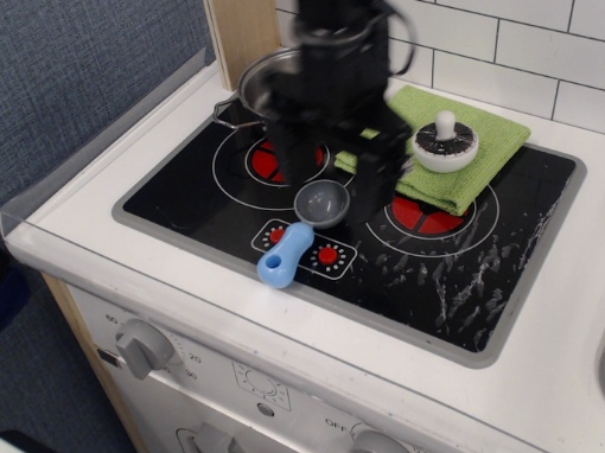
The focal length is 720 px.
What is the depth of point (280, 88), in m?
0.41
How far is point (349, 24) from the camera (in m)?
0.36
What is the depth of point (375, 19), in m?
0.38
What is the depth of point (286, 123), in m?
0.42
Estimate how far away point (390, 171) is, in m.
0.40
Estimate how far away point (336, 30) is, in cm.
35.9
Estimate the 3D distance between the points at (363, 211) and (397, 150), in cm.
4.8
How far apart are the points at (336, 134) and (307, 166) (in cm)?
5.0
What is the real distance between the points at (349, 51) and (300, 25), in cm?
2.8
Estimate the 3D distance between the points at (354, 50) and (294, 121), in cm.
6.9
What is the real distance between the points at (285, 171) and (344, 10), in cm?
12.3
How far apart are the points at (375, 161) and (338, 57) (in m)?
0.06
